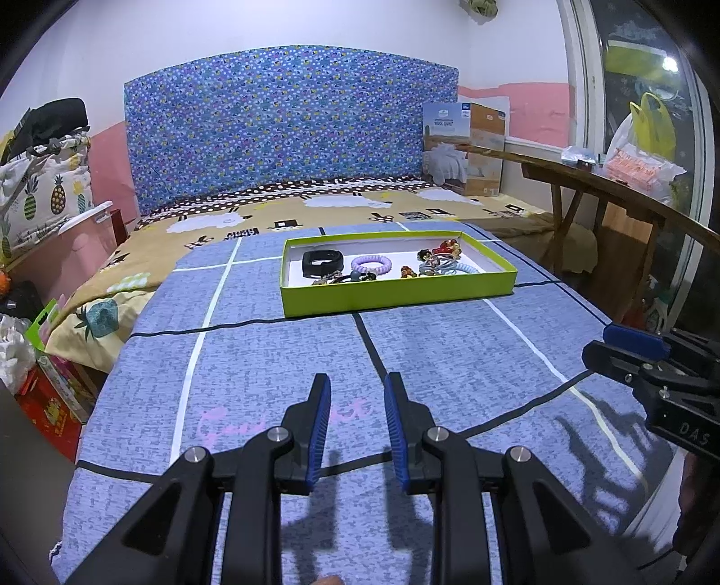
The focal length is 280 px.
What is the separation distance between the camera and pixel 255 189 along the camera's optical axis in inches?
50.30

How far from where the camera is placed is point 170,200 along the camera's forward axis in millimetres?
1153

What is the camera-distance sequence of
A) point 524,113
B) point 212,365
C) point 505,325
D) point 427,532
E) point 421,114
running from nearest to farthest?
point 427,532
point 212,365
point 505,325
point 524,113
point 421,114

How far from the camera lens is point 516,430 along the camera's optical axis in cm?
15.6

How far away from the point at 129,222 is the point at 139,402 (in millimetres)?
1462

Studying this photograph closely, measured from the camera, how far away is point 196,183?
1170 millimetres

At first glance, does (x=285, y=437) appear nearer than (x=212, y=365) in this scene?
Yes

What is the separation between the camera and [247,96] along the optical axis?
39.98 inches

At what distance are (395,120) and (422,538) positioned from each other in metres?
1.734

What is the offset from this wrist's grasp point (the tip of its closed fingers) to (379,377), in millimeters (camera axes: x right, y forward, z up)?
(18, 74, -17)

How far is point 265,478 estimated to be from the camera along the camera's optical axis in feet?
0.190

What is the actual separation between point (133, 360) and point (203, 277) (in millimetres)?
179

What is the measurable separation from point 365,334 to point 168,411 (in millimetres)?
182

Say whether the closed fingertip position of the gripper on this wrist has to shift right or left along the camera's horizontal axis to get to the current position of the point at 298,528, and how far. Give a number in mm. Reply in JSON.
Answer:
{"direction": "left", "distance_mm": 30}

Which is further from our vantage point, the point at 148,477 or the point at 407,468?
the point at 148,477

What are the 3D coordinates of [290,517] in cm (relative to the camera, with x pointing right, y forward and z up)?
(-3.4, 11.3, -11.0)

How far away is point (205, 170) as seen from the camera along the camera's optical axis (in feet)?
3.785

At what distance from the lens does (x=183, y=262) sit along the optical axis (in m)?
0.398

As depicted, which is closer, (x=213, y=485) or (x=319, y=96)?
(x=213, y=485)

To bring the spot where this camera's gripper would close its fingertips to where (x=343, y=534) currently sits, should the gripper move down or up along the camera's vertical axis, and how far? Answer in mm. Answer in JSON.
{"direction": "down", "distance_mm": 80}

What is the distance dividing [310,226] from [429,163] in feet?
3.538

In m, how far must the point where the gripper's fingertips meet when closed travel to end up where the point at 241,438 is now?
0.093

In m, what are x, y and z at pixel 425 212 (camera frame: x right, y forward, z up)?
(0.249, 0.925, 0.348)

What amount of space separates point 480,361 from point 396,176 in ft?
5.129

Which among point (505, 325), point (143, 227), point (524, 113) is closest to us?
point (505, 325)

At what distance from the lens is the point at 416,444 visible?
73 millimetres

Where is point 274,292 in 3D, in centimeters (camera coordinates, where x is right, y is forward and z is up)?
(-9.6, 31.7, 2.1)
